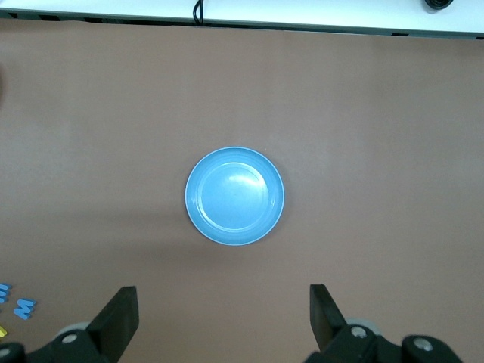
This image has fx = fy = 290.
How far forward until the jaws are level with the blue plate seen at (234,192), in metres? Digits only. 0.440
